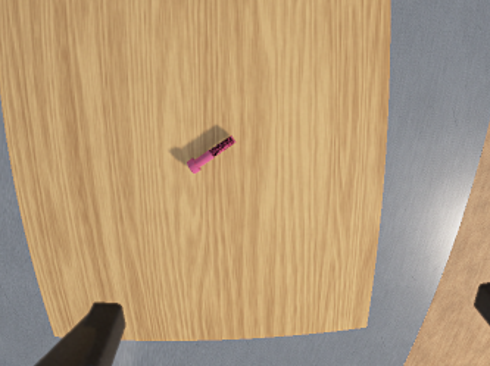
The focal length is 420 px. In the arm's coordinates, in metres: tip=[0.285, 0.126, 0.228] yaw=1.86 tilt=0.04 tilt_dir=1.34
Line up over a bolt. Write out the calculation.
Bolt: at (209, 155)
Going straight down, the gripper lands at: (252, 125)
Error right in the image ≈ -0.035 m
Error up in the image ≈ -0.021 m
Image right, in the arm's axes = (cos(yaw), sin(yaw)) = (cos(1.86), sin(1.86)) = (-0.285, 0.958)
Image up, in the arm's axes = (-sin(yaw), cos(yaw)) = (-0.958, -0.285)
Move = error right × image right + error up × image up = -0.035 × (-0.285, 0.958) + (-0.021) × (-0.958, -0.285) = (0.030, -0.028) m
Target = tip + move = (0.285, 0.126) + (0.030, -0.028) = (0.315, 0.098) m
Length of the move = √(0.030² + (-0.028)²) = 0.041 m
Lined up already (within 0.02 m)? 0.041 ≥ 0.02, so no
